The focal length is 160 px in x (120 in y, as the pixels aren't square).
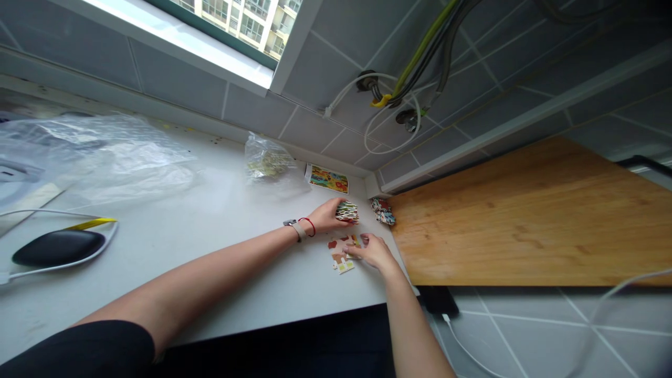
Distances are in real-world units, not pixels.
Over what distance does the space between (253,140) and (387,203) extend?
534 millimetres

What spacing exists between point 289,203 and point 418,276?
46.6 cm

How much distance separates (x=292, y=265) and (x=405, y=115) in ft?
1.850

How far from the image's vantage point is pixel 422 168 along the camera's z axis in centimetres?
52.6

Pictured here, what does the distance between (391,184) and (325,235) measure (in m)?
0.348

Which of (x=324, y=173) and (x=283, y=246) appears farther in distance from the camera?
(x=324, y=173)

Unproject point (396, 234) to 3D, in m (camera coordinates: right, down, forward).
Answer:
(0.228, 0.234, 0.568)

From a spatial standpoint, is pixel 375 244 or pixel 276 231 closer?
pixel 276 231

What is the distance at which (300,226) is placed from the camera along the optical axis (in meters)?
0.347

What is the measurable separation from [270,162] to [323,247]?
1.076 ft

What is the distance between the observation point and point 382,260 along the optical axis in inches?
13.67

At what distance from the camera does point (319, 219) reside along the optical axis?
1.269 feet

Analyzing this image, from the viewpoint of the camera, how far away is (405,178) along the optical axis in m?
0.576

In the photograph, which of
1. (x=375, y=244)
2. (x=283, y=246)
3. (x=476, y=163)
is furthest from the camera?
(x=476, y=163)

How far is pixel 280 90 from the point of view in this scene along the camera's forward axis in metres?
0.364

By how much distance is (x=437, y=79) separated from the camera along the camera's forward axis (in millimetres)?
368

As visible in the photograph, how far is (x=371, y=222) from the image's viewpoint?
573 mm

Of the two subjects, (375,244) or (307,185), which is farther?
(307,185)

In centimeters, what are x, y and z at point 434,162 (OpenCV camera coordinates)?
(31.5, -8.6, 49.6)

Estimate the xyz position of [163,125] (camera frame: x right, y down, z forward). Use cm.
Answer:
(-40.4, -18.7, 39.1)

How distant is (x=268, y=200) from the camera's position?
16.32 inches

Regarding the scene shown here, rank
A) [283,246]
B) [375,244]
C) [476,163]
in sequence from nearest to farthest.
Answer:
1. [283,246]
2. [375,244]
3. [476,163]

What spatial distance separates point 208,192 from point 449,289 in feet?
2.284
